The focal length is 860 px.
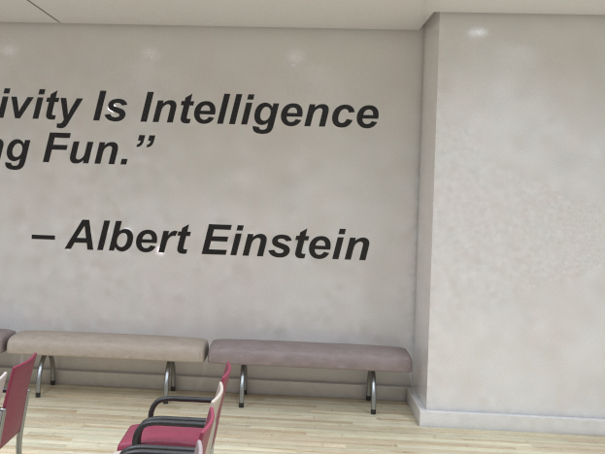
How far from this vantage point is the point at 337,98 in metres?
8.22

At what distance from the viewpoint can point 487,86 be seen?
7383 mm

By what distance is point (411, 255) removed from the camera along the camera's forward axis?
830 centimetres

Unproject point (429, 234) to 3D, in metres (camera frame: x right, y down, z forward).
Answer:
(1.09, 0.06, 7.58)

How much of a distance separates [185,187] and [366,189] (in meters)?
1.73

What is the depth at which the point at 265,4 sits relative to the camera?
708 centimetres

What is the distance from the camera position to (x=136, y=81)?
819 cm

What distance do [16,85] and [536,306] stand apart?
5.22m

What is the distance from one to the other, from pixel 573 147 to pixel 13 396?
4932 millimetres

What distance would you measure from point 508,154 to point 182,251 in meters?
3.14

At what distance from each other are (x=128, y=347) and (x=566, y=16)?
15.6ft

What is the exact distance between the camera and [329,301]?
832cm

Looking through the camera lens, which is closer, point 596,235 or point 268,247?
point 596,235

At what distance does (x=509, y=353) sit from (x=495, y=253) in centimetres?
85

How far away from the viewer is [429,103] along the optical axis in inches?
306

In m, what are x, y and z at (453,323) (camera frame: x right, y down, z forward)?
(1.28, 0.82, 7.48)

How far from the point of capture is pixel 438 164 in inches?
292

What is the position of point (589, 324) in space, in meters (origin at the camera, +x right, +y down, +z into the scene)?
(2.40, 0.81, 7.49)

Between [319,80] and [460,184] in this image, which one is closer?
[460,184]

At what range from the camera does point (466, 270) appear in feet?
24.5

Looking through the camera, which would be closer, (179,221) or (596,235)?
(596,235)
